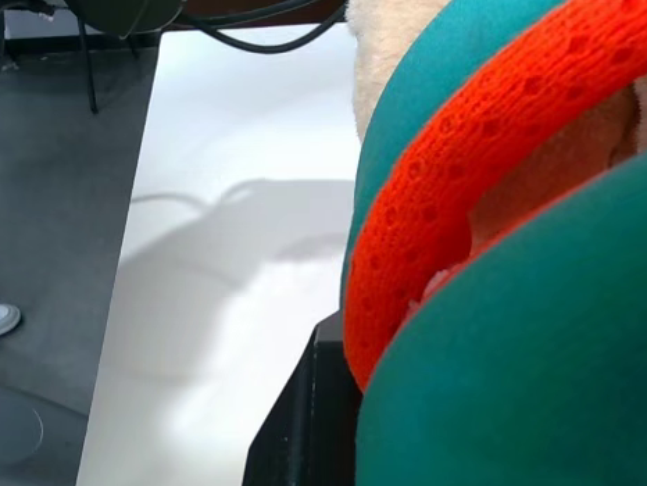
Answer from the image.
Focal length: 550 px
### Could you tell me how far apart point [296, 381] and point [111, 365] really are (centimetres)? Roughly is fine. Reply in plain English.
Between point [296, 381] and point [111, 365], the distance is 29 cm.

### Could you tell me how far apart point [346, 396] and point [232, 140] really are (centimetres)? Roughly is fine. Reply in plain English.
Between point [346, 396] and point [232, 140], the distance is 44 cm.

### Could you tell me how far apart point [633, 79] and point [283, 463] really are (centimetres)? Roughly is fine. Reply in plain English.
Between point [633, 79] and point [283, 463], the distance is 5 cm.

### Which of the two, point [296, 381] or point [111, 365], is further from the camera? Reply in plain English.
In this photo, of point [296, 381] and point [111, 365], the more distant one is point [111, 365].

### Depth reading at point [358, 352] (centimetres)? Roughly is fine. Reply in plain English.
The camera is separated from point [358, 352] by 6 cm.

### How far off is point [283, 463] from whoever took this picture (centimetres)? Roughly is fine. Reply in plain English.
Point [283, 463] sits 6 cm from the camera.

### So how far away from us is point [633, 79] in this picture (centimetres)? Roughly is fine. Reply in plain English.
Point [633, 79] is at a depth of 5 cm.

